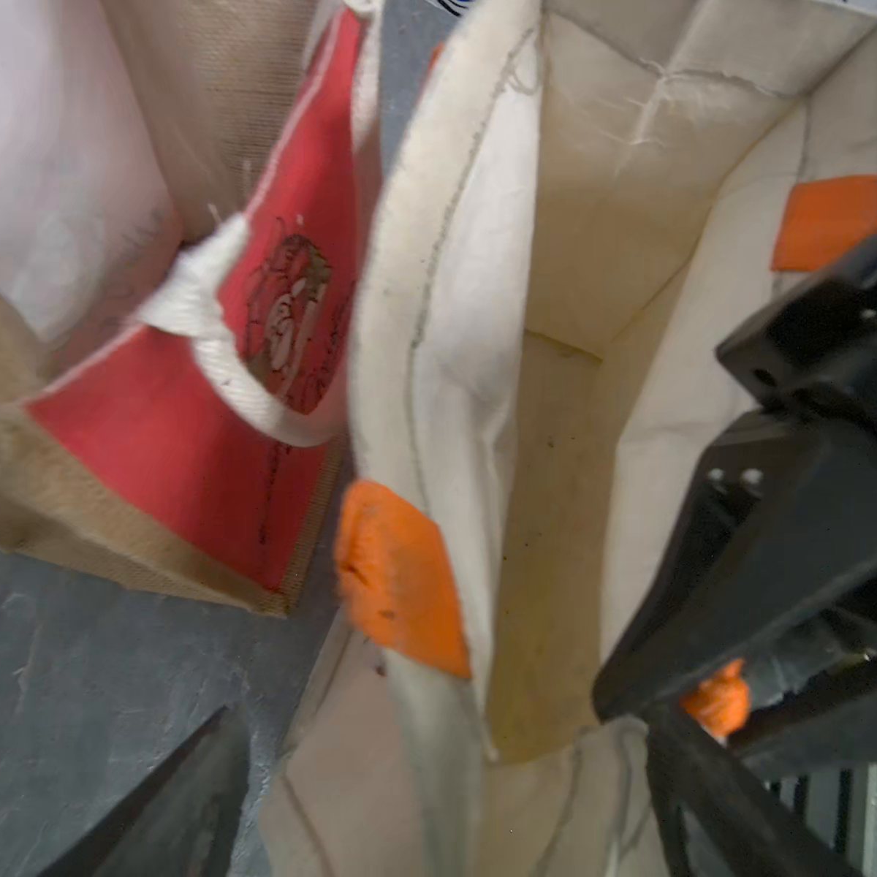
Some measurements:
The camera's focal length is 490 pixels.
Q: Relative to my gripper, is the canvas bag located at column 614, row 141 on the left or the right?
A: right
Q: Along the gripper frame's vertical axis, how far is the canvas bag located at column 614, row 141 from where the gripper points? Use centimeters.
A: up 10.3
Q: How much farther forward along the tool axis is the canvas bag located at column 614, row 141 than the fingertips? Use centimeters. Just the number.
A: 21.5
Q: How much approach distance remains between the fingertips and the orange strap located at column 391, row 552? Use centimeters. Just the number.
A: 2.3
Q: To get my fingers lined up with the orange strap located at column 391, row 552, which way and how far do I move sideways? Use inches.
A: left 0.5
